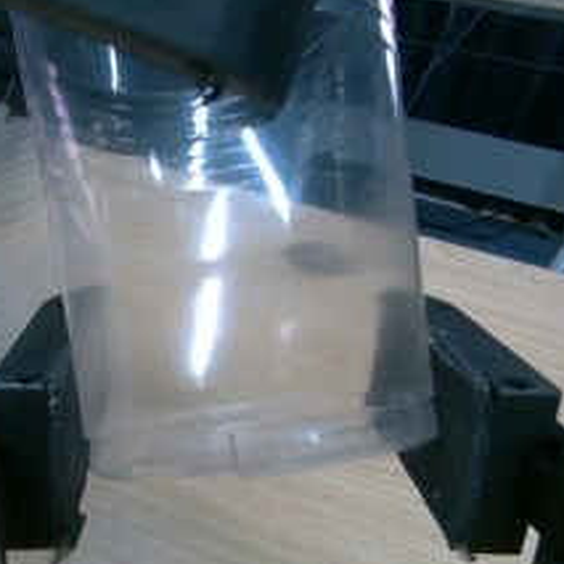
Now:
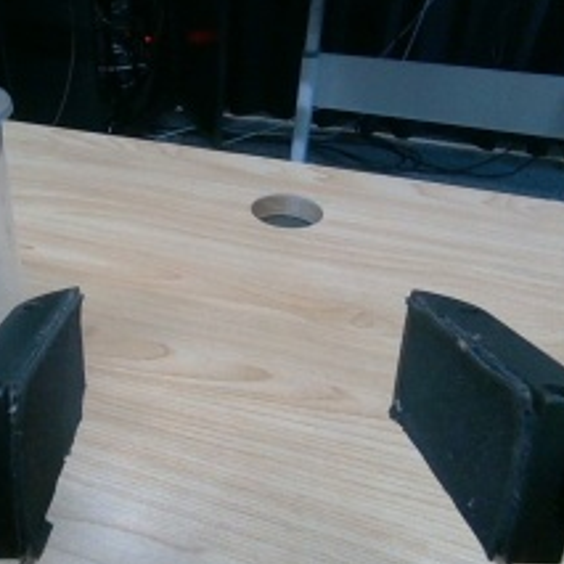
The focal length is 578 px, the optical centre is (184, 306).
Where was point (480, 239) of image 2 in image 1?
[507, 307]
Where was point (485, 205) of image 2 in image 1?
[509, 273]
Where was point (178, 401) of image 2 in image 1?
hidden
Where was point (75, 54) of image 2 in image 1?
hidden
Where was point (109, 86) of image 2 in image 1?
hidden
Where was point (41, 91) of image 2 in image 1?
hidden
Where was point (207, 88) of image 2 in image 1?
hidden
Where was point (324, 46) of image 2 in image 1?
hidden
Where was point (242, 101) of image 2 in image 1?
hidden
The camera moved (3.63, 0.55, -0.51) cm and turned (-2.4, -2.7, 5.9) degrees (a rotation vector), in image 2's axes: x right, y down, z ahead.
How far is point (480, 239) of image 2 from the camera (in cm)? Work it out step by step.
Match in image 1: (507, 307)
Lens distortion: small
Corrected for the turn = (507, 307) rotated by (2.4, 2.7, -5.9) degrees = (541, 247)
Shift in x = 541 - 480 = 61 px
Pixels from centre = 541 - 184 = 357 px
Depth = (focal length · move right - pixels from centre · move ahead) / shift = (578 · 3.63 - 357 · (-0.51)) / 61 = (2098.14 - (-182.07)) / 61 = 2280.21 / 61 = 37.4 cm
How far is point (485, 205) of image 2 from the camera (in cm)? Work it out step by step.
Match in image 1: (509, 273)
Lens distortion: small
Corrected for the turn = (509, 273) rotated by (2.4, 2.7, -5.9) degrees = (541, 212)
Shift in x = 541 - 485 = 56 px
Pixels from centre = 541 - 184 = 357 px
Depth = (focal length · move right - pixels from centre · move ahead) / shift = (578 · 3.63 - 357 · (-0.51)) / 56 = (2098.14 - (-182.07)) / 56 = 2280.21 / 56 = 40.7 cm
